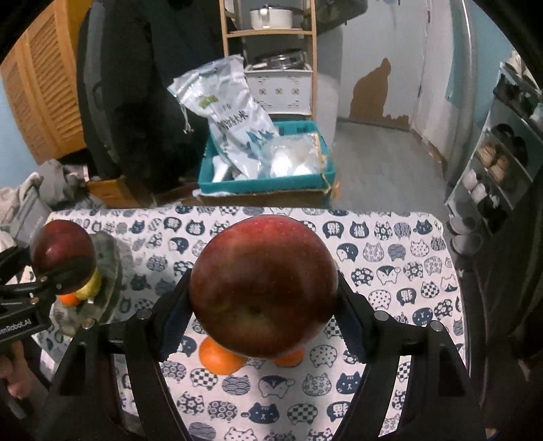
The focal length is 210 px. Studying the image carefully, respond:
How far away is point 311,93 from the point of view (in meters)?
0.593

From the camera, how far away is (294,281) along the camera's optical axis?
0.271 feet

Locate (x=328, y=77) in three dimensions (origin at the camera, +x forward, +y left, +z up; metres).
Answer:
(0.796, -0.314, 0.677)

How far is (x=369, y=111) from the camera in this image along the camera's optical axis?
1309 millimetres

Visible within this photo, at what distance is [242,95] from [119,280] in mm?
547

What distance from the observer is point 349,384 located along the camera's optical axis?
0.208m

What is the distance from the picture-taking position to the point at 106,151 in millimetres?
551

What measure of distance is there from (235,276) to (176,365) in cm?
27.4

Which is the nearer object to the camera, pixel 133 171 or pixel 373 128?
pixel 133 171

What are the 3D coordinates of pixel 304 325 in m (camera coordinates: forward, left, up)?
(0.083, -0.019, -0.047)

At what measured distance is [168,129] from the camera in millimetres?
573

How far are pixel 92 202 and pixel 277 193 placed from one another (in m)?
0.968

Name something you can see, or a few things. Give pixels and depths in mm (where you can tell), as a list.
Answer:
- wooden shelf (272, 32)
- table (390, 258): 324 mm

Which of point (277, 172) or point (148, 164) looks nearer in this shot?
point (277, 172)

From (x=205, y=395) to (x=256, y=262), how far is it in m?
0.271

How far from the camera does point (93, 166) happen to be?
830mm

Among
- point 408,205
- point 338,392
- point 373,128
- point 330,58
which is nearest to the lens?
point 338,392

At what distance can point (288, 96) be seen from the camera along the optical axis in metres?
0.603
